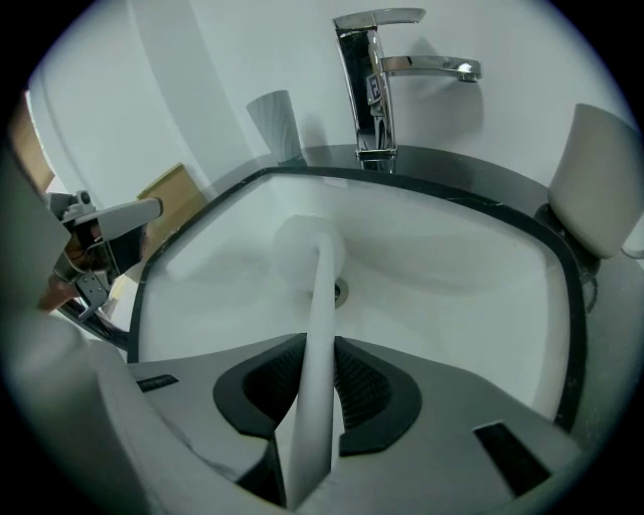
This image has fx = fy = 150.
farther from lens, the spot at pixel (383, 133) or the spot at pixel (310, 152)	the spot at pixel (310, 152)
point-to-point distance the spot at pixel (239, 215)–the spot at pixel (304, 164)	7.0 inches
the spot at pixel (253, 185)-the spot at pixel (197, 190) closer to camera	the spot at pixel (253, 185)
closest to lens, the spot at pixel (231, 195) or the spot at pixel (304, 164)	the spot at pixel (304, 164)
range to the spot at pixel (239, 215)	12.0 inches
direct distance the spot at pixel (197, 190)–the spot at pixel (383, 133)	37.9 inches
